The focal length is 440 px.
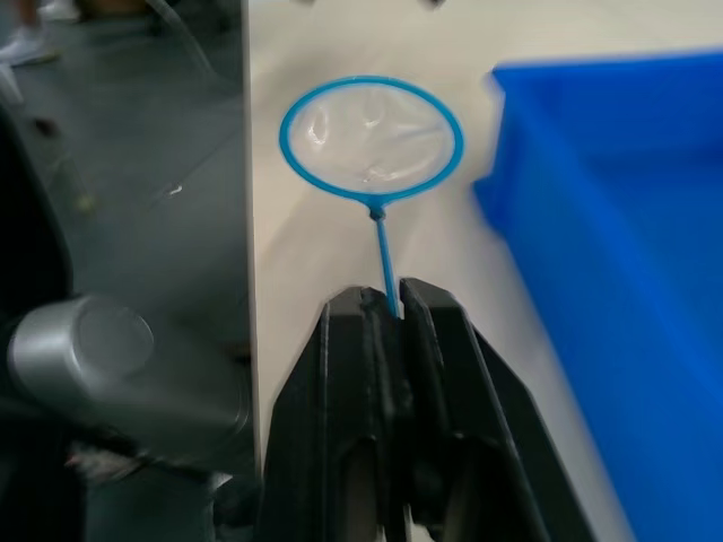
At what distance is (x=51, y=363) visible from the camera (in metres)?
0.331

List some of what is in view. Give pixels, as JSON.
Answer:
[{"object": "net", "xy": [372, 132]}]

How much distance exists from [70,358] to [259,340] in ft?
0.655

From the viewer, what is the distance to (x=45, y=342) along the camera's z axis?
0.334m

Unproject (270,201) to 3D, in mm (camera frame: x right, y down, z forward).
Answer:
(-58, -42, 284)

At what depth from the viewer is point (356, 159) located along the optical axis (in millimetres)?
171

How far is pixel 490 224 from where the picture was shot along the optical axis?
0.255 m

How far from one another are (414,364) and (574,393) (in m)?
0.162

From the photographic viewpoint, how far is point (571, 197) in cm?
16.9

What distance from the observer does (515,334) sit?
0.217 metres

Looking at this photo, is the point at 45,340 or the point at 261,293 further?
the point at 45,340

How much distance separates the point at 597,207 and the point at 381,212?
0.079 metres

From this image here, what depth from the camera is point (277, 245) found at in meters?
0.263

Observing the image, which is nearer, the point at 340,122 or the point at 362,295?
the point at 362,295

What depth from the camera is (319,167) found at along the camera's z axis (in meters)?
0.168

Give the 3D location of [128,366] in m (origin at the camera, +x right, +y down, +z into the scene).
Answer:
(-0.194, 0.083, 0.367)

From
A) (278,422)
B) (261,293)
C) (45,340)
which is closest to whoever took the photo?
(278,422)

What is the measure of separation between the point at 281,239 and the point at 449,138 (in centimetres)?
12.7
